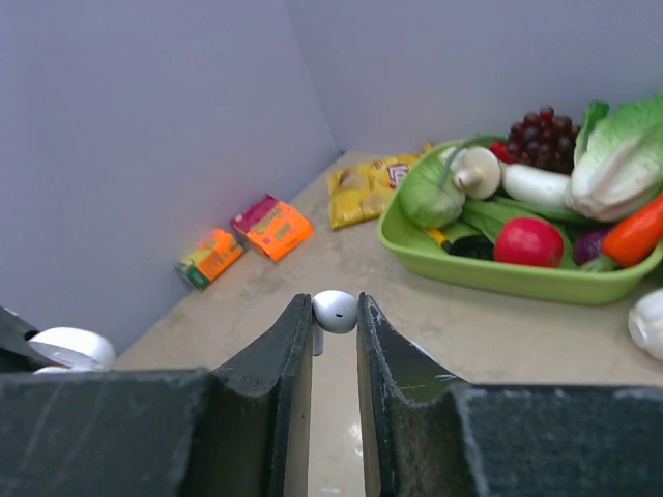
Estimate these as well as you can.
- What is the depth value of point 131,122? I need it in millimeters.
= 682
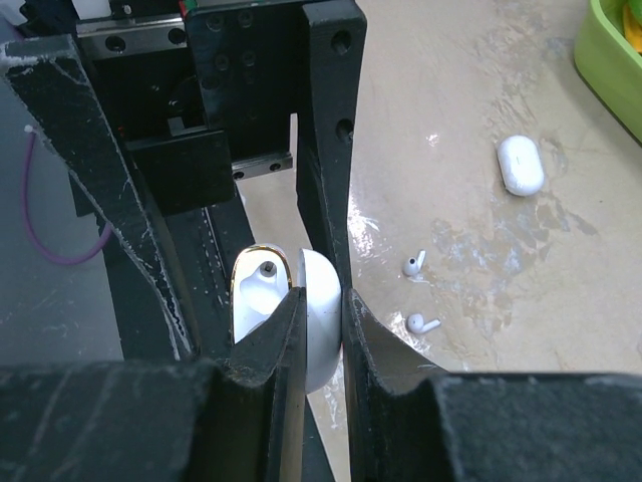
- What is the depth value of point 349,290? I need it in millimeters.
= 135
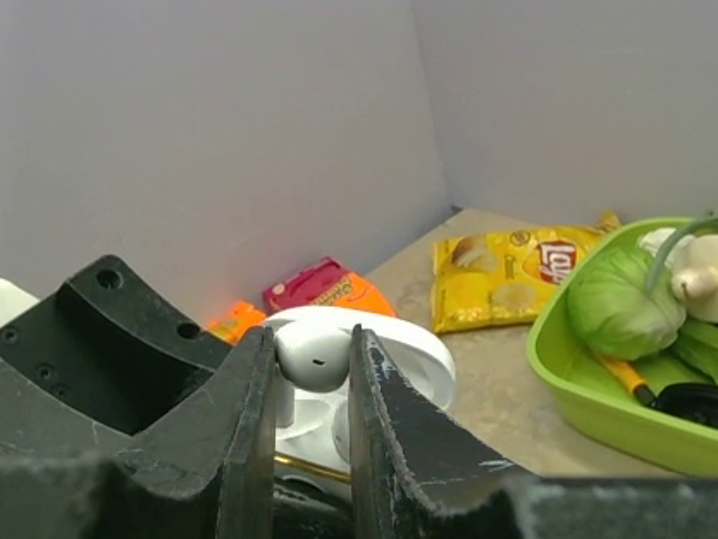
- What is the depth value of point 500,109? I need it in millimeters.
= 870
